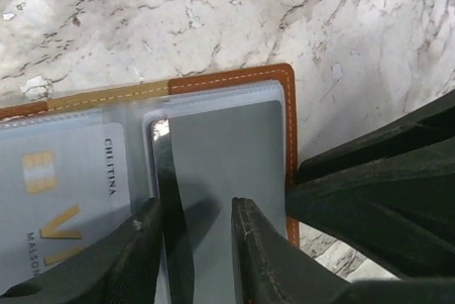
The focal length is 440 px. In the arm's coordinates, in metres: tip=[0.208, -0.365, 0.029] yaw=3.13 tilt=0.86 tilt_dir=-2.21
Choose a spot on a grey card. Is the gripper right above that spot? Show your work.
Grey card: pixel (231, 157)
Going straight down, the gripper lands at: (184, 200)
Error right in the picture ≈ 0.022 m
Error up in the picture ≈ 0.013 m
Picture right, in the arm's axes = (cos(yaw), sin(yaw)) = (cos(3.13), sin(3.13)) = (-1.000, 0.012)
Picture up, in the arm's axes = (-sin(yaw), cos(yaw)) = (-0.012, -1.000)
Move = error right × picture right + error up × picture up = 0.022 × (-1.000, 0.012) + 0.013 × (-0.012, -1.000) = (-0.022, -0.013) m
Target = tip + move = (0.208, -0.365) + (-0.022, -0.013) = (0.186, -0.378) m
Length of the move = √((-0.022)² + (-0.013)²) = 0.026 m
Lined up (within 0.02 m)? 0.026 ≥ 0.02, so no
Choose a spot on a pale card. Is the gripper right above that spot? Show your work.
Pale card: pixel (19, 207)
Going straight down, the gripper lands at: (184, 200)
Error right in the picture ≈ -0.053 m
Error up in the picture ≈ 0.007 m
Picture right, in the arm's axes = (cos(yaw), sin(yaw)) = (cos(3.13), sin(3.13)) = (-1.000, 0.012)
Picture up, in the arm's axes = (-sin(yaw), cos(yaw)) = (-0.012, -1.000)
Move = error right × picture right + error up × picture up = -0.053 × (-1.000, 0.012) + 0.007 × (-0.012, -1.000) = (0.053, -0.008) m
Target = tip + move = (0.208, -0.365) + (0.053, -0.008) = (0.261, -0.373) m
Length of the move = √(0.053² + (-0.008)²) = 0.054 m
Lined up (within 0.02 m)? 0.054 ≥ 0.02, so no
